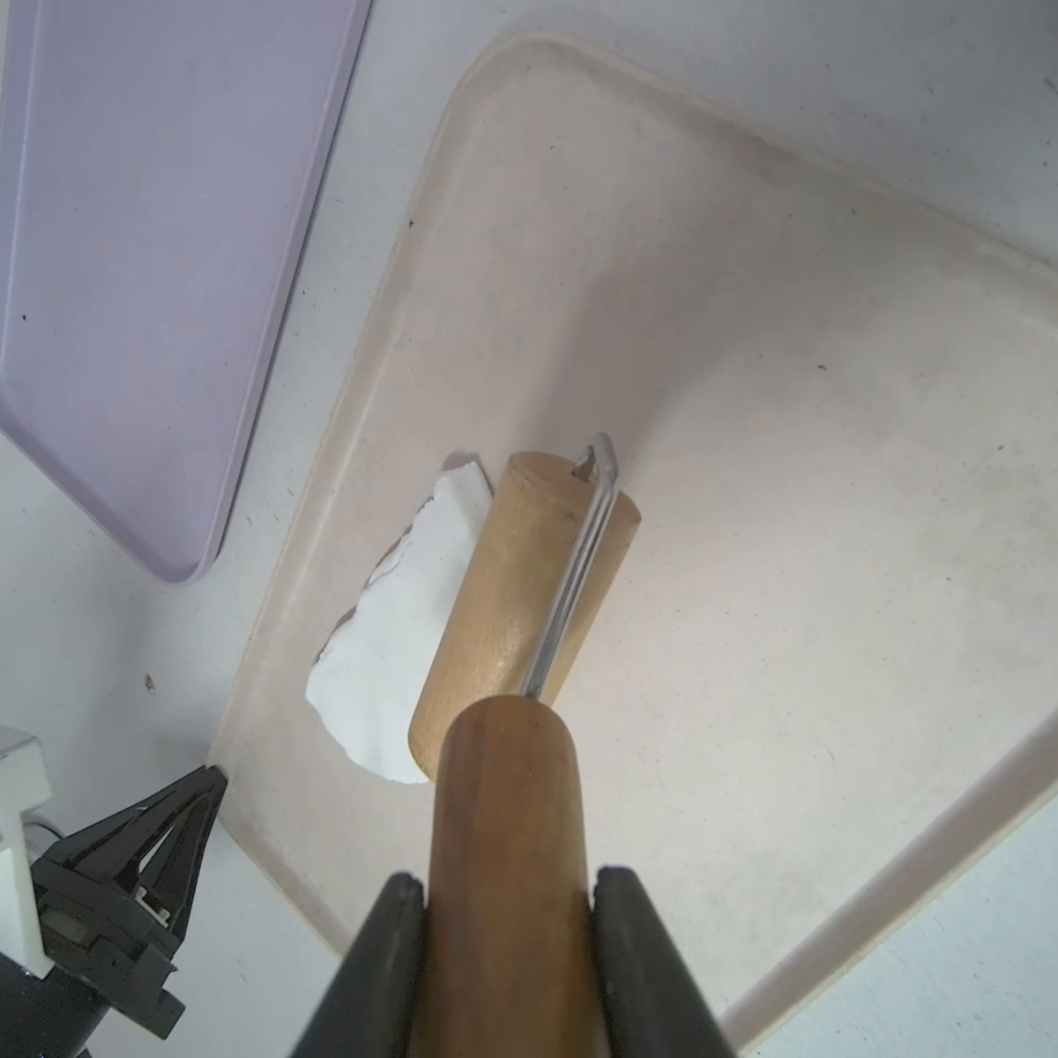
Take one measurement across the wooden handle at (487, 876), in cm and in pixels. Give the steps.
Real span ~ 2.2 cm
Edges: (429, 876), (587, 876)
Span in the image = 587 - 429 = 158 px
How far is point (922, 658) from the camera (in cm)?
18.1
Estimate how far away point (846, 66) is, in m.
0.168
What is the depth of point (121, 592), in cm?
36.2
